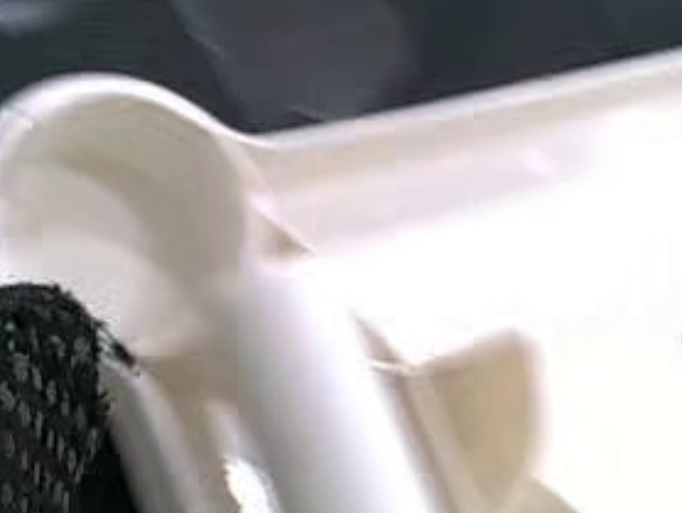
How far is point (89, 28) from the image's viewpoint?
0.23m

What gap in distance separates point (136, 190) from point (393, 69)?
80mm

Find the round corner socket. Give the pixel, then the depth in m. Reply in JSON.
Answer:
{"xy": [111, 192], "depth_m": 0.209}

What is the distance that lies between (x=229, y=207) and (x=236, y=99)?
0.04 metres

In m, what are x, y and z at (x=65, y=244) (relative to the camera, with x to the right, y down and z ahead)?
(-0.056, -0.002, 0.200)

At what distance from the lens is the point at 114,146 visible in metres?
0.21

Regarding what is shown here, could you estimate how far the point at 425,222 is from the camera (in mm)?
226

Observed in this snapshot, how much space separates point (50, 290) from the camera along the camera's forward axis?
8.8cm

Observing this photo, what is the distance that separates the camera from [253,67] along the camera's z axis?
0.24 m

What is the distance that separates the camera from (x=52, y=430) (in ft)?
0.29

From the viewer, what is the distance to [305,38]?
24.9cm

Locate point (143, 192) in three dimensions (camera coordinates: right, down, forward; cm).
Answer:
(-4.2, -1.4, 21.0)

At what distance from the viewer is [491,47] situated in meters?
0.27
